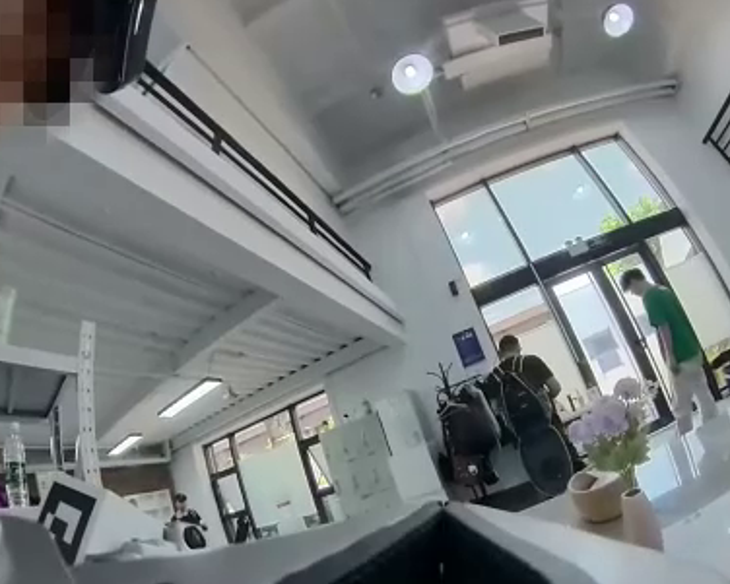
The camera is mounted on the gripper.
Is the flowers at <612, 433> more remote from the camera than the spot at <424, 284>? (Y/N)
N

For my depth test, please say which of the vase at <641, 517> and the spot at <418, 468> is the farther object.
The spot at <418, 468>

Tell me: the spot at <344, 338> or the spot at <224, 173>, which is nearer the camera?
The spot at <224, 173>

Work out how far the spot at <455, 86> is from the camera's viewpoint.
4.55 m

